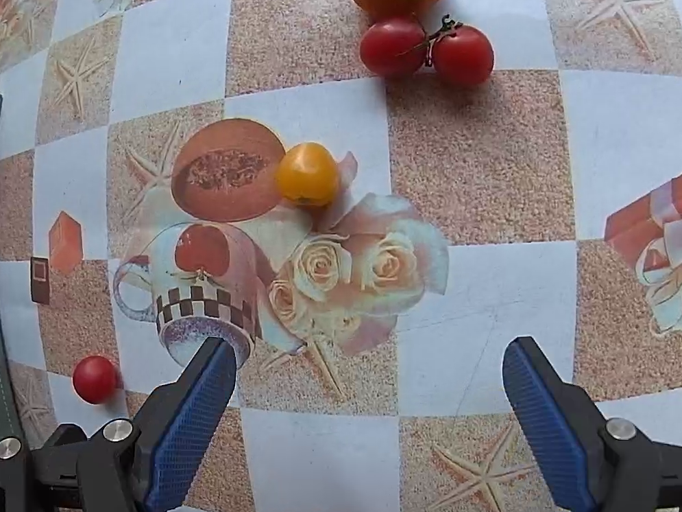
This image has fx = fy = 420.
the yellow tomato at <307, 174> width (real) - 2.3 centimeters.
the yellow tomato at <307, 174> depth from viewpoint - 13.7 centimeters.
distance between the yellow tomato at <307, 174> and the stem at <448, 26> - 6.9 centimeters.
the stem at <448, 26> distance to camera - 12.6 centimeters.
